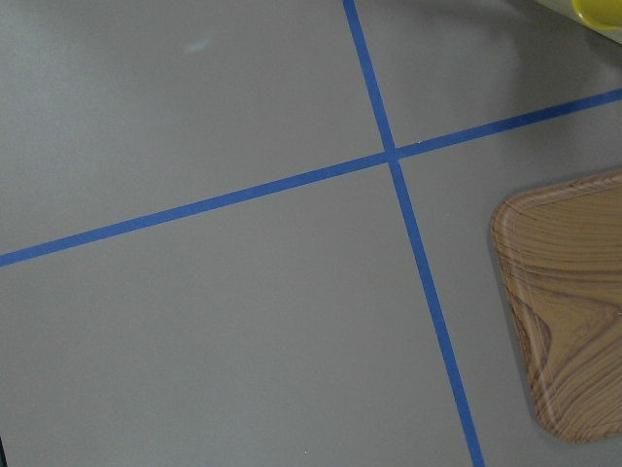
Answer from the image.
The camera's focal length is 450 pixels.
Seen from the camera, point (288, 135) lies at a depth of 40.4 cm.
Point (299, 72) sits 40.6 cm from the camera.
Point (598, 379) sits 37.6 cm from the camera.
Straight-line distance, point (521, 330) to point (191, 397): 29.0 cm.
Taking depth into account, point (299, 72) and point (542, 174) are 23.5 cm apart.
